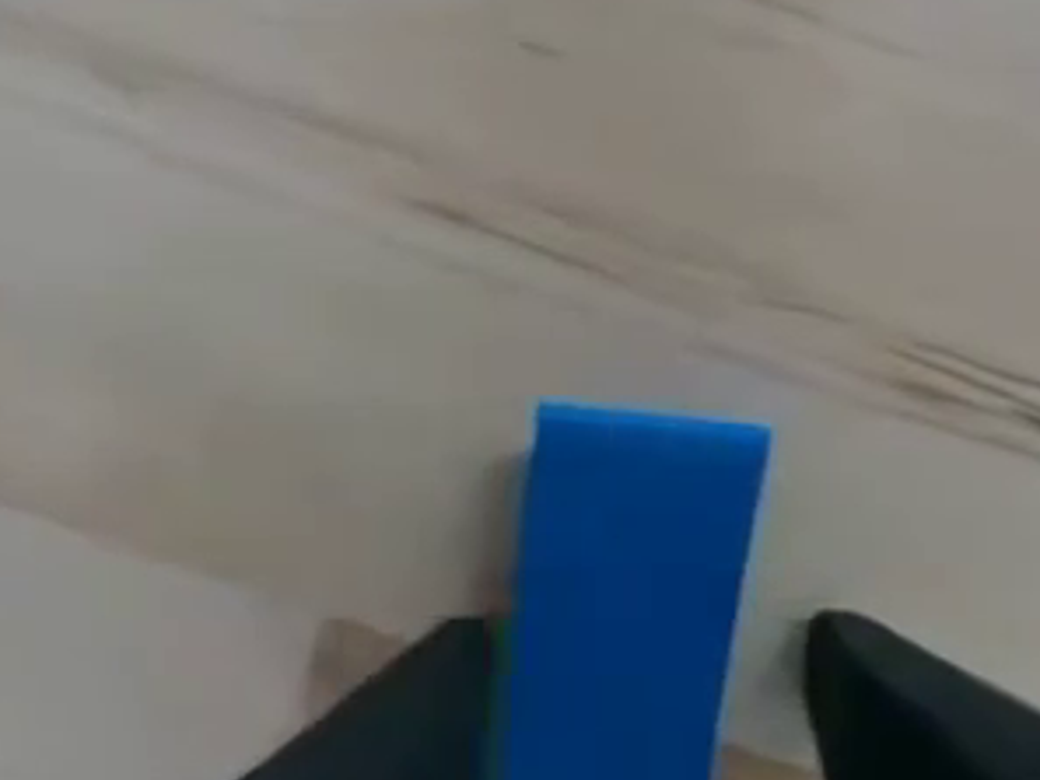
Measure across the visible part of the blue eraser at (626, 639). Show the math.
Actual size ~ 1.8 cm
Edges: (514, 625), (730, 652)
Size in the image = sqrt((730 - 514)**2 + (652 - 625)**2) = 218 px
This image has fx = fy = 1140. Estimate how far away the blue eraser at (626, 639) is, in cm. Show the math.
Depth = focal length * actual size / size in the image = 1140 * 1.8 / 218 = 9.4 cm
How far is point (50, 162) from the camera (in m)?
0.087
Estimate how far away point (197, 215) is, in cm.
8.9
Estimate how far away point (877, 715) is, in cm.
8.9
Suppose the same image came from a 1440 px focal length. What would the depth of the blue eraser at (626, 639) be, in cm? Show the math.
Depth = focal length * actual size / size in the image = 1440 * 1.8 / 218 = 11.9 cm
